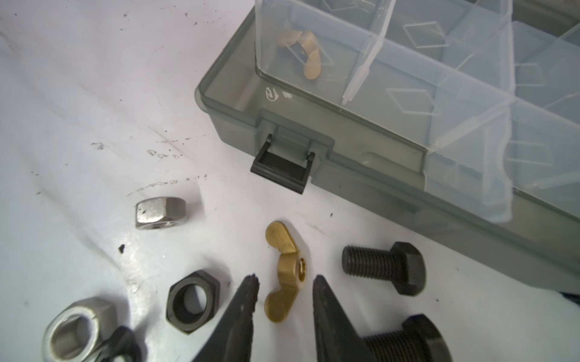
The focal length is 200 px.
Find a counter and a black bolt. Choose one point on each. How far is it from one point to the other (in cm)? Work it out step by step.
Counter: at (94, 93), depth ≈ 14.7 cm
Black bolt: at (386, 266), depth ≈ 11.3 cm
Difference in the image plane ≈ 22.0 cm
Depth difference = 14.7 - 11.3 = 3.4 cm
Distance = sqrt(difference in the image plane^2 + depth difference^2) = sqrt(22.0^2 + 3.4^2) = 22.3 cm
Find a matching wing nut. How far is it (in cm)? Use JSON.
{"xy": [312, 66], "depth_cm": 13.5}
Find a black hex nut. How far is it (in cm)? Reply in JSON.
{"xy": [192, 301], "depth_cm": 11.2}
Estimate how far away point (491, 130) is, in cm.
10.7
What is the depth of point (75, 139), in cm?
13.5
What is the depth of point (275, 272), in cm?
12.2
